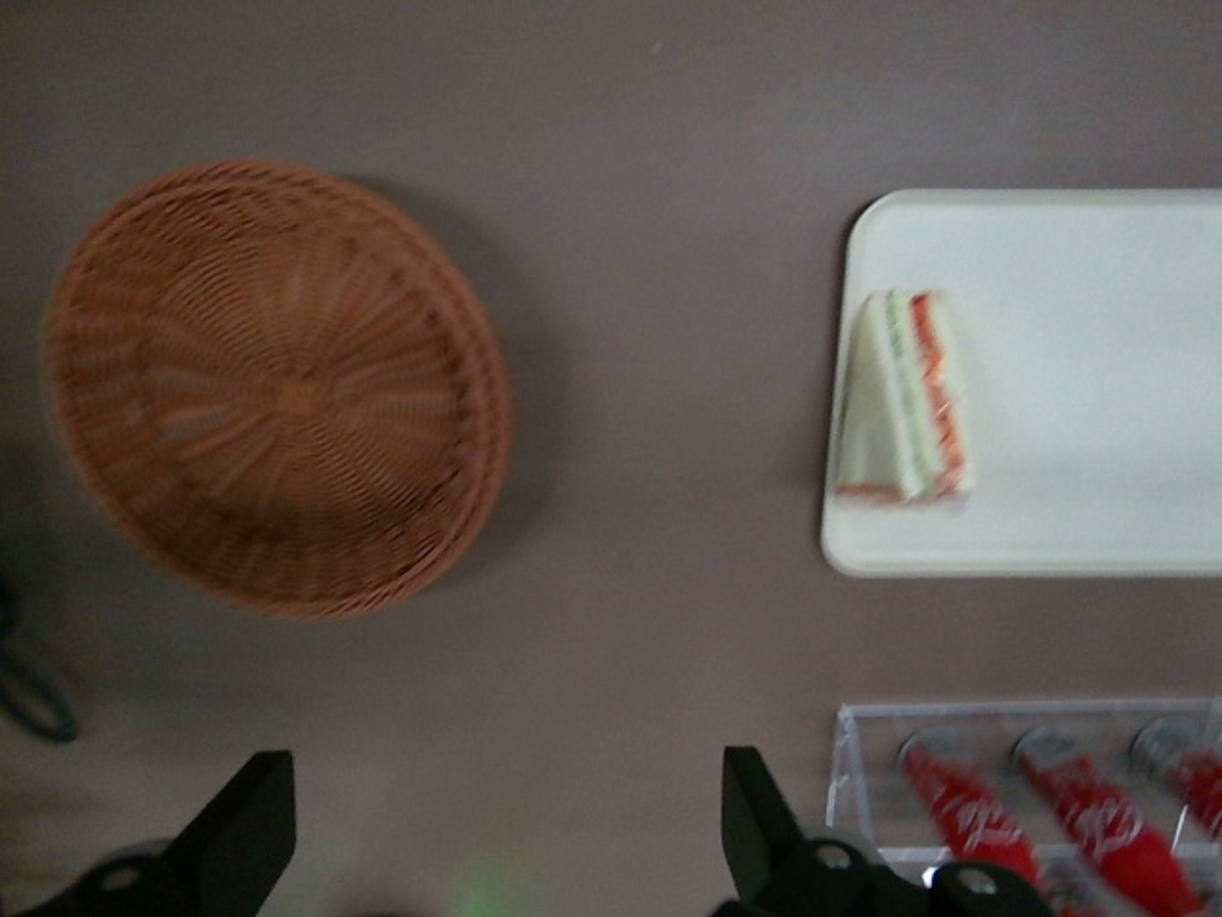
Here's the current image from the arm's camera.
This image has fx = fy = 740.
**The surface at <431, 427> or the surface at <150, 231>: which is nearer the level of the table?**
The surface at <431, 427>

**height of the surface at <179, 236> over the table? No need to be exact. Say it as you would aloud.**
Three centimetres

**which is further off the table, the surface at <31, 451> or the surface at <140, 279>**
The surface at <140, 279>

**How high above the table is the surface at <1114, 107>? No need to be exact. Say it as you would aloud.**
Zero centimetres

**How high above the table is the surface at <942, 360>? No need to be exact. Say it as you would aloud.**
Four centimetres

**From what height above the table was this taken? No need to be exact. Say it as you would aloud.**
Fifty-one centimetres

